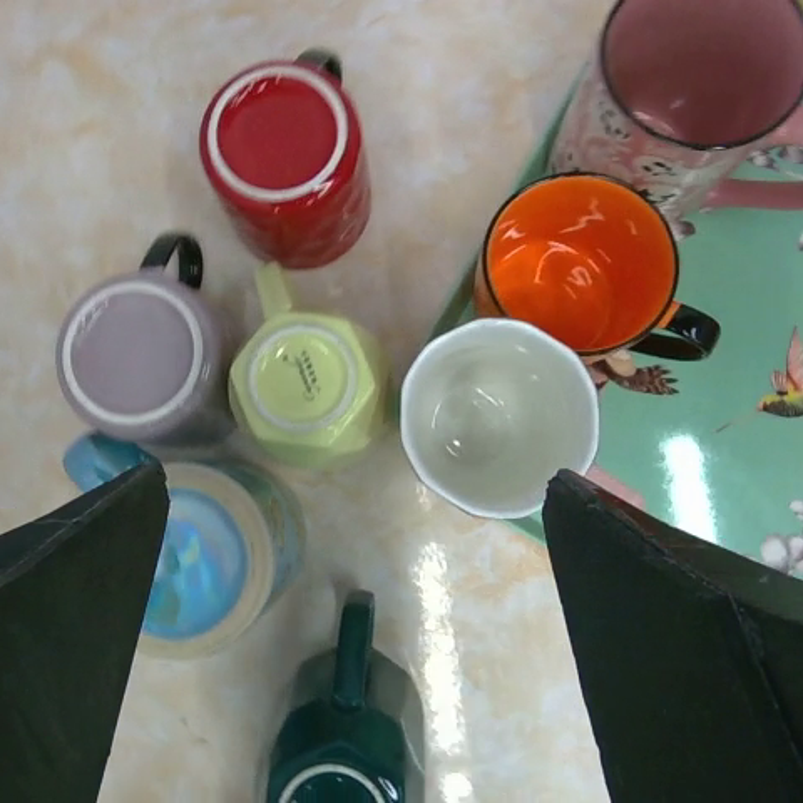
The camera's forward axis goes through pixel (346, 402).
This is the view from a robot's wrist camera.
(1) Relative to the camera, where is the black handle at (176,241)? Axes are x right, y up, z backward; units are mm.
Solution: (-92, 87, -352)
(2) How many mm is the mug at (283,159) from the camera along each axis? The axes are x right, y up, z backward; give signed x, y, z.
Solution: (-31, 119, -319)
